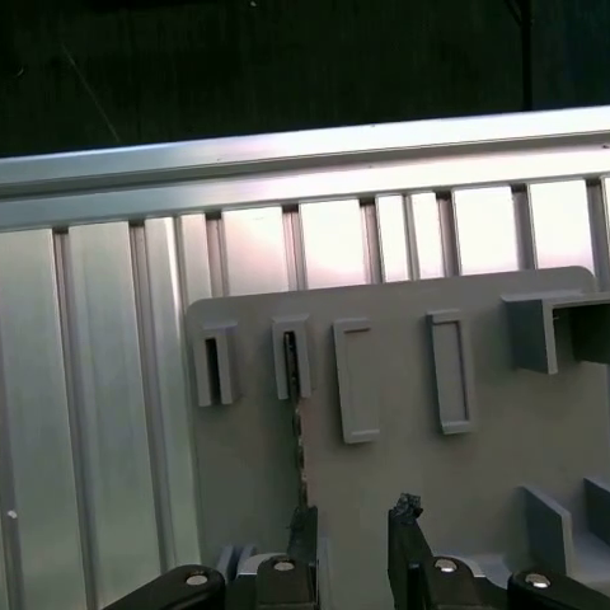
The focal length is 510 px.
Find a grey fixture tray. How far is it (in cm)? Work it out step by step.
Location: (436, 399)
Opposite edges: (197, 462), (609, 425)
Size in the image = sqrt((609 - 197)^2 + (462 - 425)^2) = 414 px
Real size: about 20.9 cm
Depth = focal length * real size / size in the image = 510 * 20.9 / 414 = 25.7 cm
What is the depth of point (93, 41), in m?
1.058
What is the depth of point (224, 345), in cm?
23.1
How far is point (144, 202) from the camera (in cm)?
25.6
